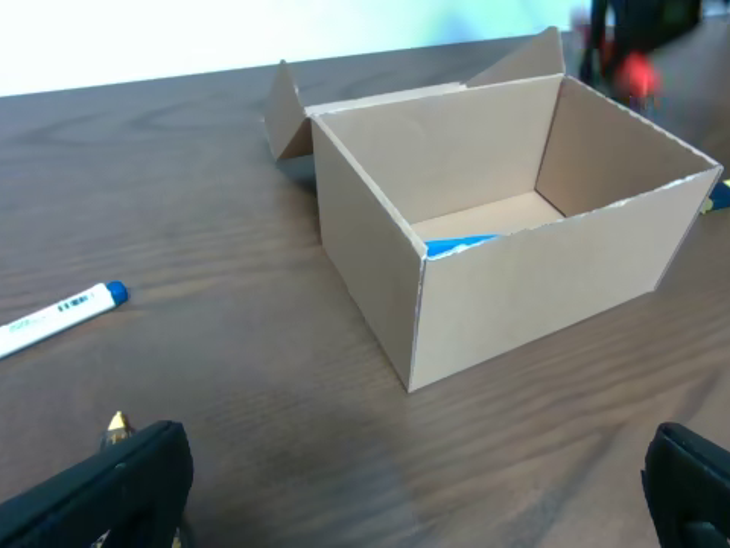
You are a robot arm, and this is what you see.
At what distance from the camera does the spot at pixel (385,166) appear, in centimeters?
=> 34.0 cm.
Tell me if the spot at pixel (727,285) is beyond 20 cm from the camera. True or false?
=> True.
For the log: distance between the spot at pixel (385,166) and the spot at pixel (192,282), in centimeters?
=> 14.8 cm.
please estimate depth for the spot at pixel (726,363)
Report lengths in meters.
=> 0.276 m.
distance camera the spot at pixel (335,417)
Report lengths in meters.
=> 0.257 m.
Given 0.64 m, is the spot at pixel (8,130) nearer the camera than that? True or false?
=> True.
